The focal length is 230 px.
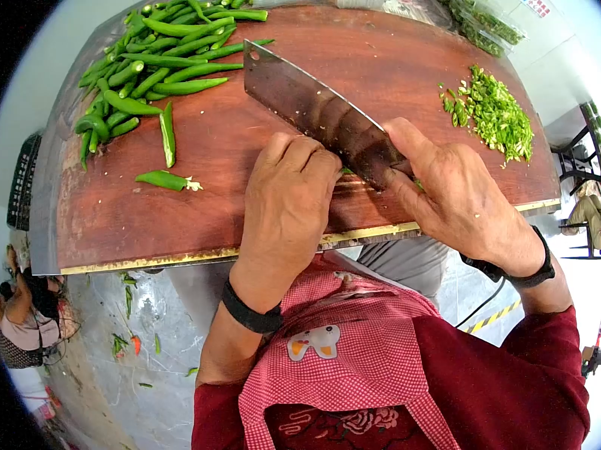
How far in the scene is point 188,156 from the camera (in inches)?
9.12

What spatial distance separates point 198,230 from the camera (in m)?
0.23

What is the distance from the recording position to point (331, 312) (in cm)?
31.3

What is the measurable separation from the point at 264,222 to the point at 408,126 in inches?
4.95

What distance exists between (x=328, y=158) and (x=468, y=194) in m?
0.11

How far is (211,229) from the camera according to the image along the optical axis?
22.7 centimetres

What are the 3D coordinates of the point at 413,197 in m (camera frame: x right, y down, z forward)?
(0.080, -0.020, 0.150)

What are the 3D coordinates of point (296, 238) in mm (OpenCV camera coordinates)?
(-3, 10, 175)

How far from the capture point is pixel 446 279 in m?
1.03

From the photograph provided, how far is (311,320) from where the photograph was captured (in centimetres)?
31.2

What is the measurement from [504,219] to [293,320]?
0.30 m

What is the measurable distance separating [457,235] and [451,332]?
17.3cm

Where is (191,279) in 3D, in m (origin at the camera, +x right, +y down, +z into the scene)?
(-0.165, 0.080, 0.313)

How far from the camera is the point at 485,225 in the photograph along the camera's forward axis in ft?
0.36

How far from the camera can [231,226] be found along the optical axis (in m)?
0.23

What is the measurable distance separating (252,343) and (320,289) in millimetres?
155

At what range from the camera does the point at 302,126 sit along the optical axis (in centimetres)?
20.9
